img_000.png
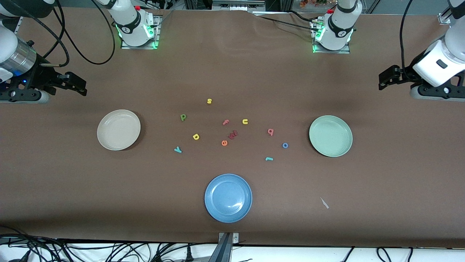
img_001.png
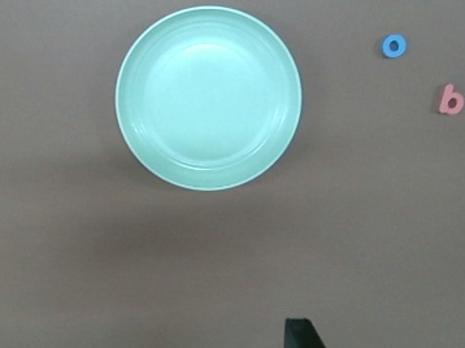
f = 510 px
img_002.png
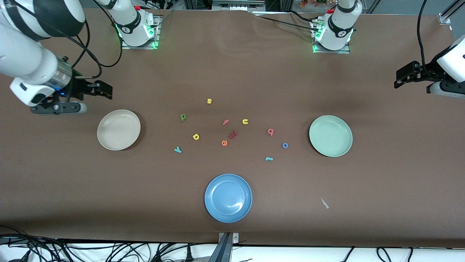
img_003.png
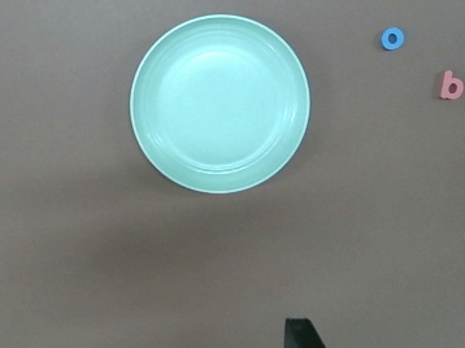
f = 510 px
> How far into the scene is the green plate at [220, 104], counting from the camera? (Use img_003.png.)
Somewhere near 57.4 cm.
